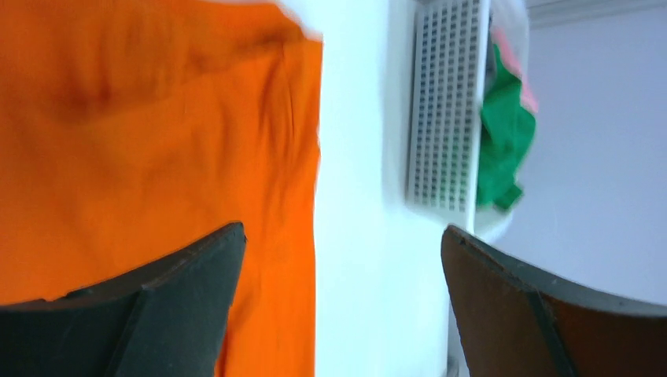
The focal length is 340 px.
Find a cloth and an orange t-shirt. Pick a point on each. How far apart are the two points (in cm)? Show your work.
Cloth: pixel (510, 104), depth ≈ 41.2 cm
Orange t-shirt: pixel (160, 89), depth ≈ 20.5 cm
Offset across the image ≈ 32.1 cm
Depth offset = 41.2 - 20.5 = 20.7 cm
Distance = sqrt(offset across the image^2 + depth offset^2) = sqrt(32.1^2 + 20.7^2) = 38.2 cm
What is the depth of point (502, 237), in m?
0.67
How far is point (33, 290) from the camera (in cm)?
16.9
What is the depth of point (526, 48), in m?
0.57
